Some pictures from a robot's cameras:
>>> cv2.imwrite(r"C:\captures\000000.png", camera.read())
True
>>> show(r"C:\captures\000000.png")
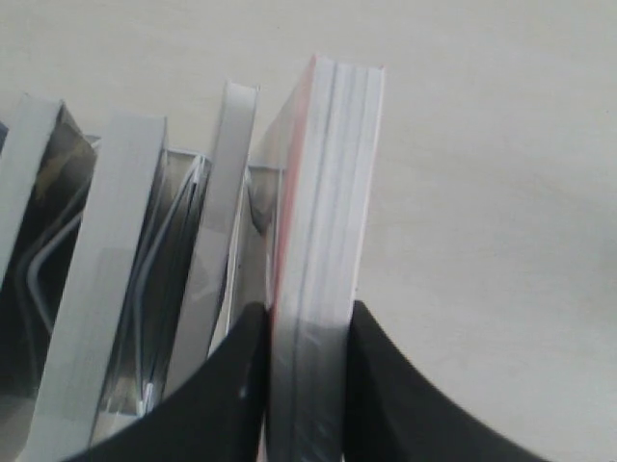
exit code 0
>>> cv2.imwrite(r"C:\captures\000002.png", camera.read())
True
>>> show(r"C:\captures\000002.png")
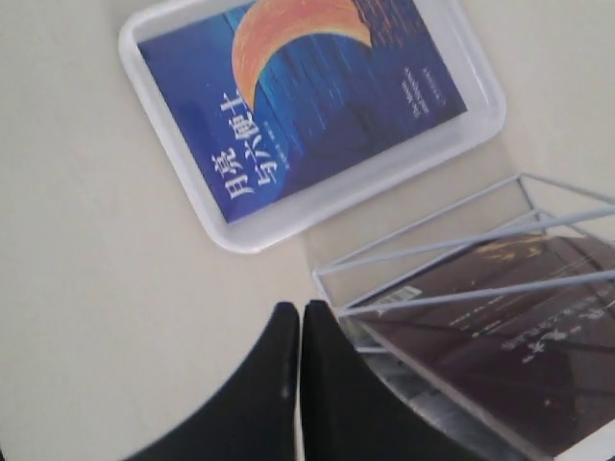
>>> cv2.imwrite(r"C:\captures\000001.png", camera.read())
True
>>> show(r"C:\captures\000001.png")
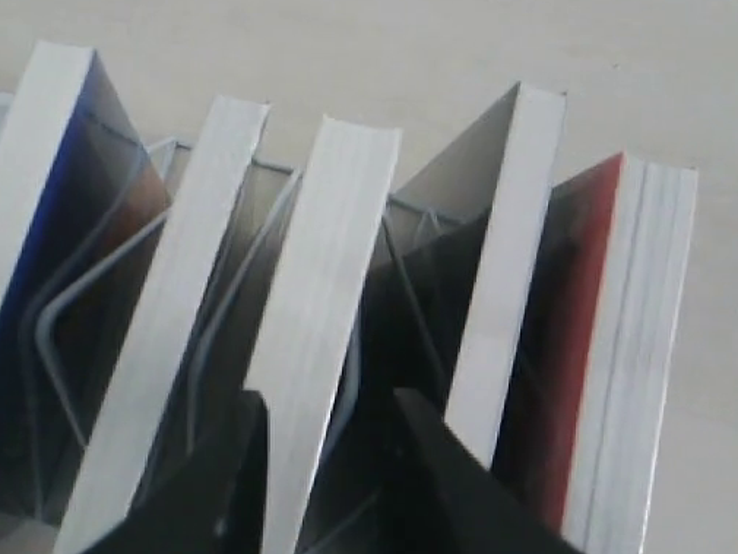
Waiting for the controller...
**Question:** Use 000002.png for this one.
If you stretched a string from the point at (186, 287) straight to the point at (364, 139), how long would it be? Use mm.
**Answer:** 170 millimeters.

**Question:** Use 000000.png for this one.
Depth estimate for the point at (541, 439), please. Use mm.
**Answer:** 377 millimeters.

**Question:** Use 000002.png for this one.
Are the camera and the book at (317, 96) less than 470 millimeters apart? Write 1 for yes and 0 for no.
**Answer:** 1

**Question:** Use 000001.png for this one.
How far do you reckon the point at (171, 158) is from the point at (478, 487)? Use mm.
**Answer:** 302 millimeters.

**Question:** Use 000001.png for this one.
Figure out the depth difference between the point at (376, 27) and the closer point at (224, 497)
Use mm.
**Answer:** 294 millimeters.

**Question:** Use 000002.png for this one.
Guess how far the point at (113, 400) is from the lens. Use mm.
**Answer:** 319 millimeters.

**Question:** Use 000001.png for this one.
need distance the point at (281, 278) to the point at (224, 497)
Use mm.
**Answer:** 62 millimeters.

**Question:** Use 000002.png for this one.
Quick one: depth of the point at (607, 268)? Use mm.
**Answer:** 266 millimeters.

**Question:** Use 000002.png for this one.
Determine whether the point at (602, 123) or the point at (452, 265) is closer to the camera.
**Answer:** The point at (452, 265).

